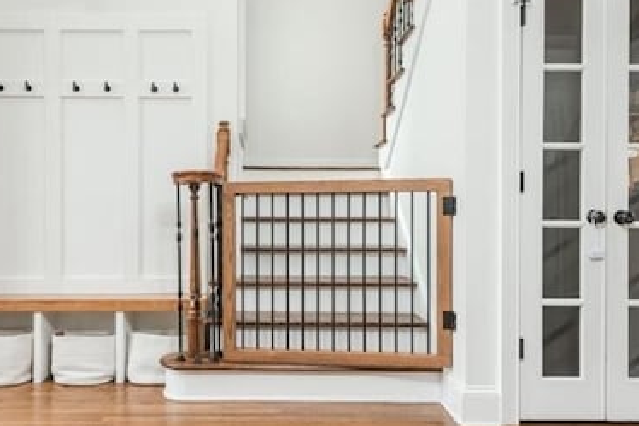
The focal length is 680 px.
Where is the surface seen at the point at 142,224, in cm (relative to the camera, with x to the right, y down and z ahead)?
(-115, 8, 433)

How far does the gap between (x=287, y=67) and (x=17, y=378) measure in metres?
3.81

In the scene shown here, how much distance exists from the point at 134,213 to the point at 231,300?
108cm

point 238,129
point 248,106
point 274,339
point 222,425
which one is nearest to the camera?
point 222,425

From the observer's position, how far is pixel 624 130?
10.9 ft

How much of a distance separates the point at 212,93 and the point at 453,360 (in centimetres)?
223

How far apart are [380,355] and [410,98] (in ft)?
5.88

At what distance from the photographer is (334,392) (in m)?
3.64

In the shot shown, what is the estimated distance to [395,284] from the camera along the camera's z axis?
158 inches

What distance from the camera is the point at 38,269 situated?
4.24 meters

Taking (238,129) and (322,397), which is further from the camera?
(238,129)

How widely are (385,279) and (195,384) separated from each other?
1354mm

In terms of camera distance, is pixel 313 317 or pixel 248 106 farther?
pixel 248 106

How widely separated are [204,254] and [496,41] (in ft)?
7.13

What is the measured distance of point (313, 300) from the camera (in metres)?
4.14

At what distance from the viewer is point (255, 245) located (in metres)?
4.57

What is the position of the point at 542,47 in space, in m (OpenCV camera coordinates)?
(1.05, -0.78, 3.32)

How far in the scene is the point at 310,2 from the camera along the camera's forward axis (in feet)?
21.3

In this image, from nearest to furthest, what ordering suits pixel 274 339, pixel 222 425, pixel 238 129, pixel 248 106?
pixel 222 425
pixel 274 339
pixel 238 129
pixel 248 106

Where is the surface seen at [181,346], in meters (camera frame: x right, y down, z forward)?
(-0.81, 0.78, 3.95)

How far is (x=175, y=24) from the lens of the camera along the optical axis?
4.32 m

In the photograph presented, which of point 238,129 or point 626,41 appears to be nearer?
point 626,41

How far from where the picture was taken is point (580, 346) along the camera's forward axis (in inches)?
131
